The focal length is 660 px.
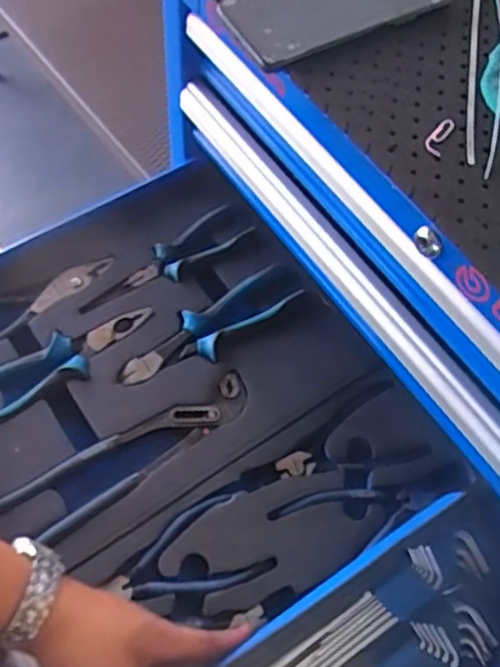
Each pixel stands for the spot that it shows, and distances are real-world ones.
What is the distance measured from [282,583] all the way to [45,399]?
262mm

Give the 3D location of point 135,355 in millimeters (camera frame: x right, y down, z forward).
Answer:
(-108, 20, 614)

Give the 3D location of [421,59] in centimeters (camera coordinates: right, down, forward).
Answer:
(12.3, -19.6, 47.2)

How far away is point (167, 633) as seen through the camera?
440 millimetres

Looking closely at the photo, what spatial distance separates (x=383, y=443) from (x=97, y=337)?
0.935ft

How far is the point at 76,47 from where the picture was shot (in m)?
1.40

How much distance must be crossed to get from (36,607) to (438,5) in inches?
19.82

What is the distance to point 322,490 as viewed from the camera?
570 mm

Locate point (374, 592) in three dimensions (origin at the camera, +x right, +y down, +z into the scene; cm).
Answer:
(9.5, 19.7, 49.8)

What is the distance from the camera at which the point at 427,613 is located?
0.50 m

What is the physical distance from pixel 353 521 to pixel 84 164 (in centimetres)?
144.9

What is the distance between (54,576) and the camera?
42.1 cm

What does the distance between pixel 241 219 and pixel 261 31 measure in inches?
9.41

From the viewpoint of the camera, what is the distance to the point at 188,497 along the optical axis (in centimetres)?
55.7

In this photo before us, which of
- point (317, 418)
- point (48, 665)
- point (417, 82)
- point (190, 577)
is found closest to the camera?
point (48, 665)

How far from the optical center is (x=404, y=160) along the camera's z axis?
427mm

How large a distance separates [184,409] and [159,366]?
0.05m

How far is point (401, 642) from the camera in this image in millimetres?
490

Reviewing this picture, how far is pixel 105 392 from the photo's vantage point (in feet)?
1.97

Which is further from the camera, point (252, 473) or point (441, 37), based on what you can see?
point (252, 473)

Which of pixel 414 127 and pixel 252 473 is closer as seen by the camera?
pixel 414 127

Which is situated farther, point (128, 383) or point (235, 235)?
point (235, 235)

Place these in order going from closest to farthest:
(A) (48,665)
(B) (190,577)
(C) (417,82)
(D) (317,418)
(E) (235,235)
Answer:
(A) (48,665), (C) (417,82), (B) (190,577), (D) (317,418), (E) (235,235)
